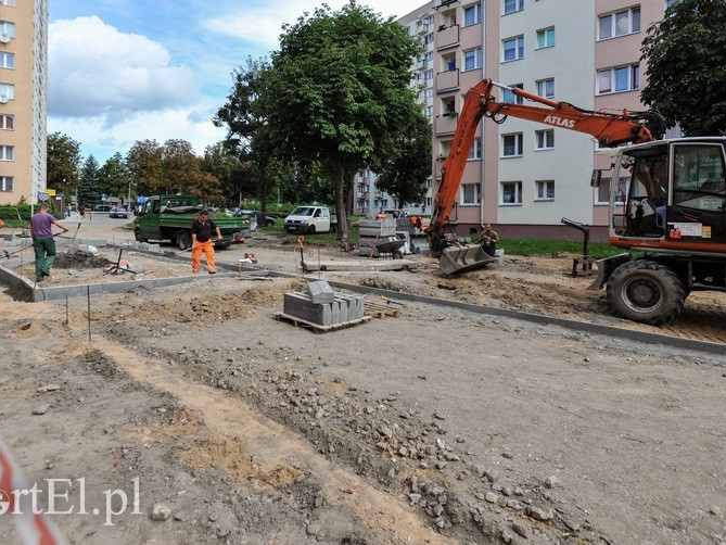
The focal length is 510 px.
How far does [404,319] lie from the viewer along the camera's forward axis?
880cm

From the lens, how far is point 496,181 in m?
28.5

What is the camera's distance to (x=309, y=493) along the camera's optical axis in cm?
329

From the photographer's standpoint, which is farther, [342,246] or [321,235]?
[321,235]

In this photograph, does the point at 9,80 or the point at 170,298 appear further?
the point at 9,80

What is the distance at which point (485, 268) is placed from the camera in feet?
49.7

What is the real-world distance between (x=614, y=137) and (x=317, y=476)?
1018 cm

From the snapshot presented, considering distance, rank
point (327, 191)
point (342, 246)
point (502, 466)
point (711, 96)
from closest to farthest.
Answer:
1. point (502, 466)
2. point (711, 96)
3. point (342, 246)
4. point (327, 191)

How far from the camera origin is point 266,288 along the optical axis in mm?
10682

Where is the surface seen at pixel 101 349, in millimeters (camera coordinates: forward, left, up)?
(6648, 3431, -1003)

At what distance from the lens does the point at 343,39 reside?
74.7ft

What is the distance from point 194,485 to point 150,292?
7819mm

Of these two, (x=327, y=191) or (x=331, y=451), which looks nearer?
(x=331, y=451)

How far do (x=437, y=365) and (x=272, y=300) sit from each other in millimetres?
4569

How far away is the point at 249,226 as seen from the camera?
2185 centimetres

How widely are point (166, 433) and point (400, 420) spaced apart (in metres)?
1.95

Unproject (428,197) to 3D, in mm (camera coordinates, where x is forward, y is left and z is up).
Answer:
(65615, -8437, 9775)

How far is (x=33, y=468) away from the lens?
3546 millimetres

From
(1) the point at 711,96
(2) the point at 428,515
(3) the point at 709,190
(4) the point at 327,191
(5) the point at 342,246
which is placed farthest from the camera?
(4) the point at 327,191

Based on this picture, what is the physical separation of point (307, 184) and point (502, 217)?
47488 mm

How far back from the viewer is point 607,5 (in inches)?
971

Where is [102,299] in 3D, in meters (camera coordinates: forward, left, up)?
(9.62, 4.94, -0.50)

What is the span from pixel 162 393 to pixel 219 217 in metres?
16.4
